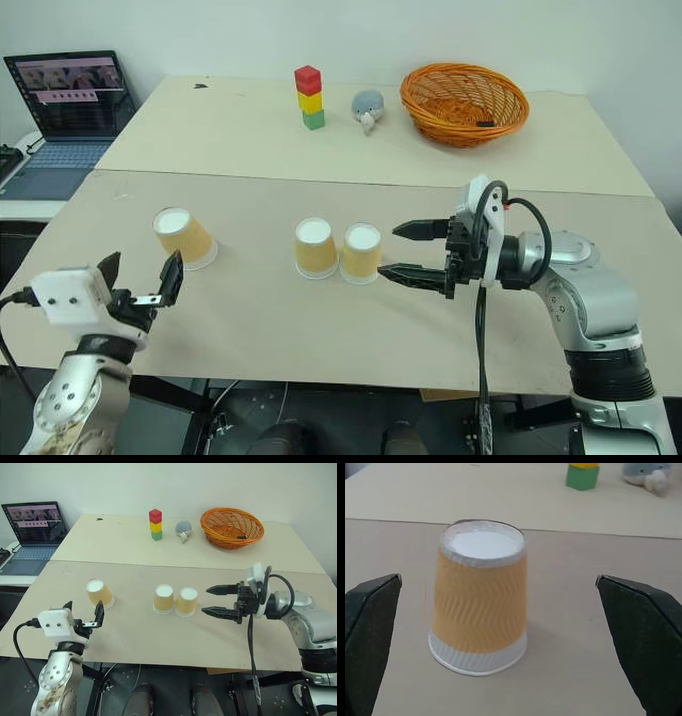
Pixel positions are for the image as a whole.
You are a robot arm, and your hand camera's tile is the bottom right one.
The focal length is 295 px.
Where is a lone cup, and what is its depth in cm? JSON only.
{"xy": [481, 599], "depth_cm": 16.8}
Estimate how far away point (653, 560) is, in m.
0.32
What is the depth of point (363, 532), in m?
0.36
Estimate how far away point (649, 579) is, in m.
0.29
